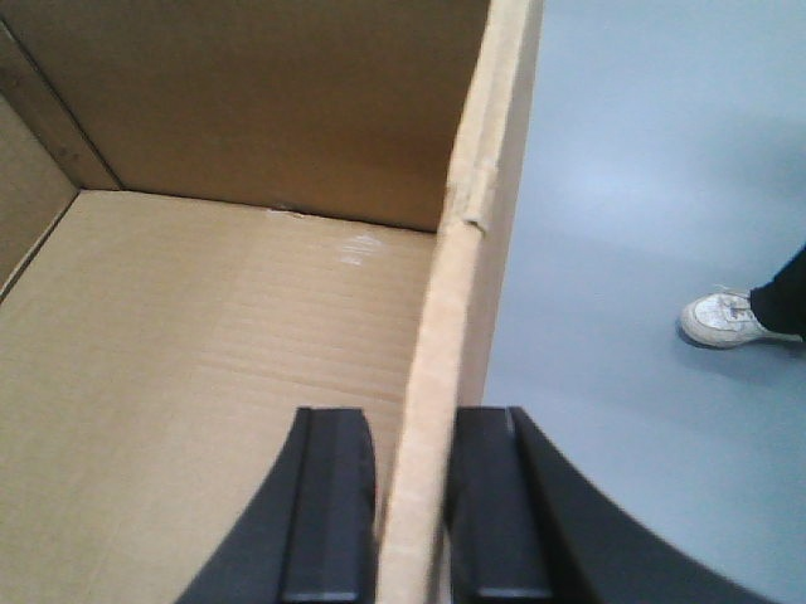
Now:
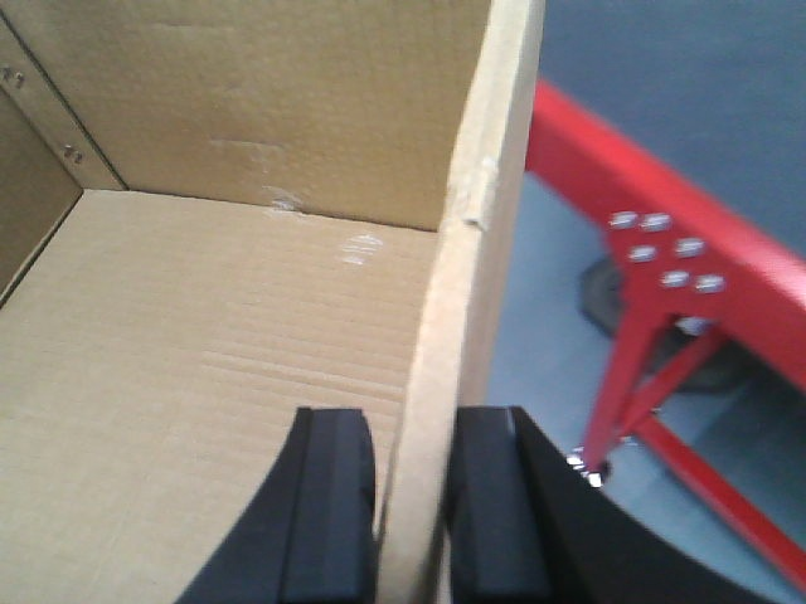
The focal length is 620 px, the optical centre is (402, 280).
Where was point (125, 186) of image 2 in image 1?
[122, 187]
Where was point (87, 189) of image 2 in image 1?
[83, 189]
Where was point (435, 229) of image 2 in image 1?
[434, 230]
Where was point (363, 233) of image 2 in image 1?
[361, 233]
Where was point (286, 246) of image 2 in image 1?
[284, 246]
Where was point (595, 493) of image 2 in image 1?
on the gripper
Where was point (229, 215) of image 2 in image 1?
[227, 216]
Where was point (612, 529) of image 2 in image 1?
on the gripper
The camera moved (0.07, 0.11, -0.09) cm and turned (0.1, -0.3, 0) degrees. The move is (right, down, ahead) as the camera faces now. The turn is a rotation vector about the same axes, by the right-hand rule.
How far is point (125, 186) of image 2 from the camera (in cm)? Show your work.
In image 1: (122, 187)
Lens distortion: small
Corrected for the turn = (122, 187) rotated by (-0.1, 0.3, 0) degrees = (126, 188)
Disparity in y = 188 - 186 = 2 px, too small to triangulate
Estimated depth: about 41.1 cm
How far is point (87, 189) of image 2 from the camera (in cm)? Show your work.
In image 1: (83, 189)
Lens distortion: small
Corrected for the turn = (83, 189) rotated by (-0.1, 0.3, 0) degrees = (87, 190)
Disparity in y = 190 - 189 = 1 px, too small to triangulate
Estimated depth: about 41.8 cm
